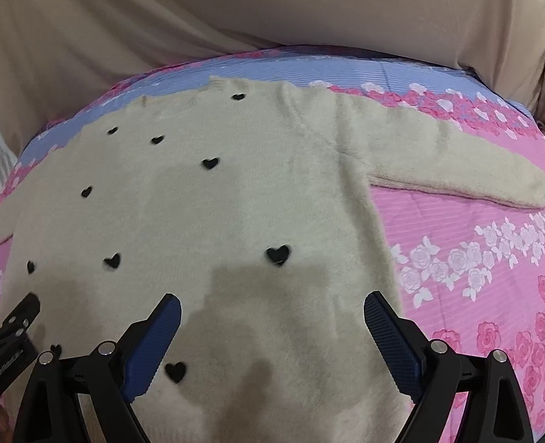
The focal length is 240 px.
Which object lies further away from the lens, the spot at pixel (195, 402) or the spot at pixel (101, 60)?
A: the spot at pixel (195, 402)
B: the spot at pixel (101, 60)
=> B: the spot at pixel (101, 60)
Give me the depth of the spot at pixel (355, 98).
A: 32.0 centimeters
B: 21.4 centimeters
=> A: 32.0 centimeters
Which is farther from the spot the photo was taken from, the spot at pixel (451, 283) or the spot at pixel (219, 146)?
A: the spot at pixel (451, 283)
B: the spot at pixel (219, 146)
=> B: the spot at pixel (219, 146)
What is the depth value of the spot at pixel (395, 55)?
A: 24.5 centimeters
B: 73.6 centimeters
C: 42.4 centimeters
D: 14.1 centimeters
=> C: 42.4 centimeters
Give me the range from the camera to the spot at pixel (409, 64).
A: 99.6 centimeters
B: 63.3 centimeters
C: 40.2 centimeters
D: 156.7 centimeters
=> C: 40.2 centimeters
